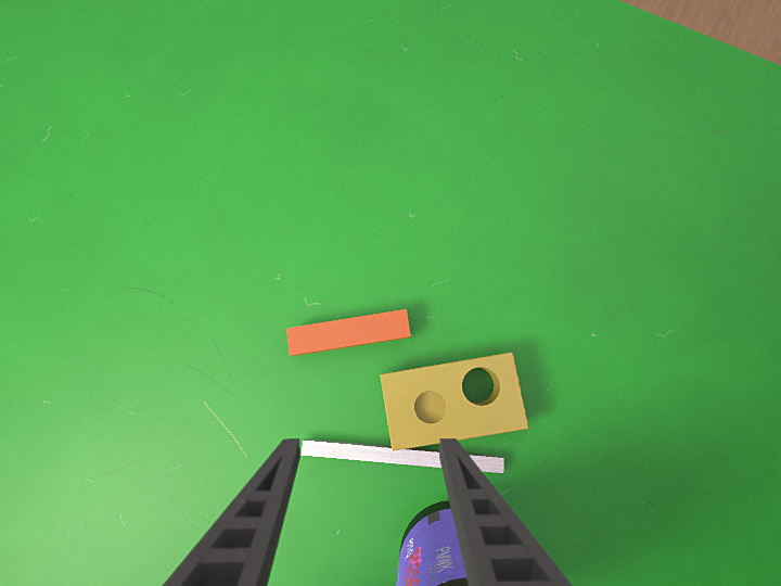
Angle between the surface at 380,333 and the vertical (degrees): 90
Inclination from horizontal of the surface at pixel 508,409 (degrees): 0
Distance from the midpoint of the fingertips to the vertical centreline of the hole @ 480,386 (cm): 5.2
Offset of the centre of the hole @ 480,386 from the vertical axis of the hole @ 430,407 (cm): 3.1
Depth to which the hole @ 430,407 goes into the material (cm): 0.5
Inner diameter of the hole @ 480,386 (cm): 2.1
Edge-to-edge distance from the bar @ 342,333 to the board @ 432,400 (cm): 1.9
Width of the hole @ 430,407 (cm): 1.8
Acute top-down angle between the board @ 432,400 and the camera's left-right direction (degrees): 9
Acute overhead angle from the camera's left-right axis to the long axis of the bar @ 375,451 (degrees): 4
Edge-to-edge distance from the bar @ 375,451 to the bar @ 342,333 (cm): 5.0
